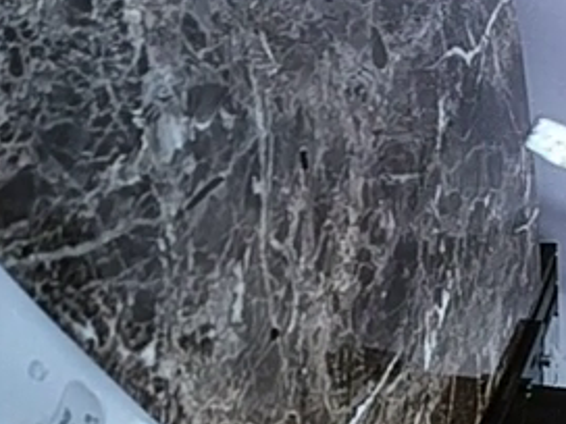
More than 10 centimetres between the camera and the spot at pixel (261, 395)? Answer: yes
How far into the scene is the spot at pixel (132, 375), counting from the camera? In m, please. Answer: approx. 0.156 metres
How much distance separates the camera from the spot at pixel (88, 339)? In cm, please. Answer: approx. 14.4 centimetres
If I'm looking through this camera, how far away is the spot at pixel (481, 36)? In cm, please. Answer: approx. 41.5 centimetres
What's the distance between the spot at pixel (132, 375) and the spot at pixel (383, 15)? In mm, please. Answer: approx. 186 millimetres
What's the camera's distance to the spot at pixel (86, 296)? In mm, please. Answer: approx. 144 millimetres
